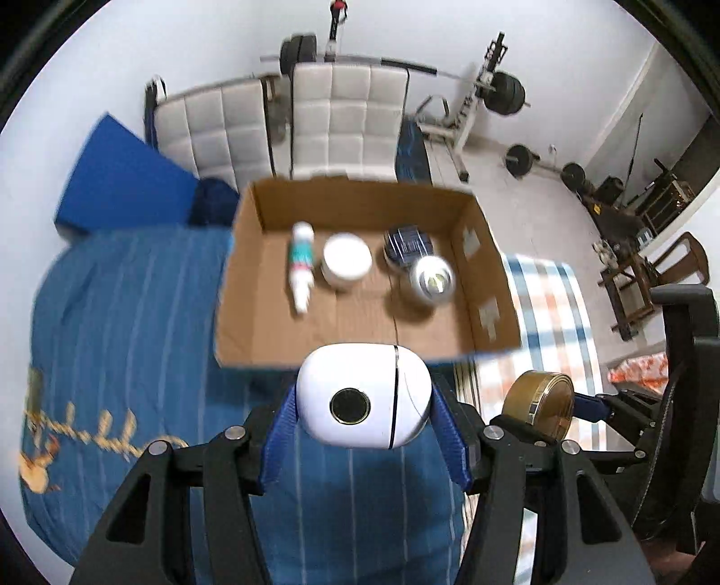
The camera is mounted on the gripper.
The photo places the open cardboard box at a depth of 15 inches.
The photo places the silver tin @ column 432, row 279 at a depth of 14 inches.
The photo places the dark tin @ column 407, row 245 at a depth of 16 inches.
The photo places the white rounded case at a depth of 4 inches.
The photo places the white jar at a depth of 15 inches.
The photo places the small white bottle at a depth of 14 inches.
